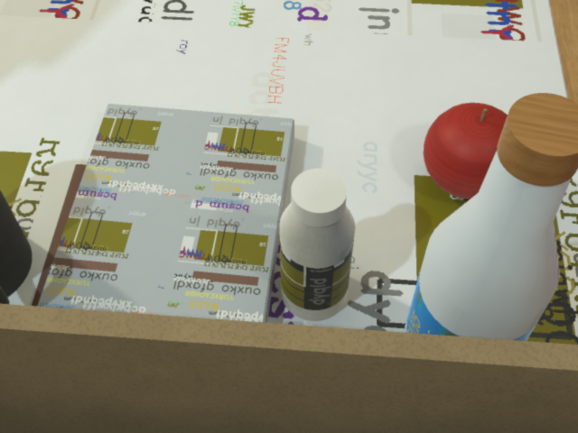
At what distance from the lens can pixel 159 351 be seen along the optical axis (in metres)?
0.287

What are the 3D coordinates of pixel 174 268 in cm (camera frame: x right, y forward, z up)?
(-7.3, 47.0, -3.3)

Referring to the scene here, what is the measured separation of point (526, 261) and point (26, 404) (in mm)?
239

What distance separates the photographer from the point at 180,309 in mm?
453

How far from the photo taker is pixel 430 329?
13.96 inches

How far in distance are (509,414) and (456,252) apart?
7.2cm

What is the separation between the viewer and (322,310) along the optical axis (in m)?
0.461

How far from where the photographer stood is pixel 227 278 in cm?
46.6

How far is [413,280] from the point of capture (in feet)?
1.603

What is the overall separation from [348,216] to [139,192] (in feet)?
0.546

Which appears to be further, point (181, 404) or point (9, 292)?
point (9, 292)

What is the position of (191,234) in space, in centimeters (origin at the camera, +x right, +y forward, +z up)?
(-6.5, 48.6, -1.2)

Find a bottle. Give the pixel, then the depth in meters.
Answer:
(503, 233), 0.292 meters

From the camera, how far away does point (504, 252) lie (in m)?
0.298

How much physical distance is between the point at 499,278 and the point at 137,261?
25.0cm

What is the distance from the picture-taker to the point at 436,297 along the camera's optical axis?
333mm

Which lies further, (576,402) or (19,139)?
(19,139)

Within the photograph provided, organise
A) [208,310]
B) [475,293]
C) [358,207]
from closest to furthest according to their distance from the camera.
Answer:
[475,293], [208,310], [358,207]
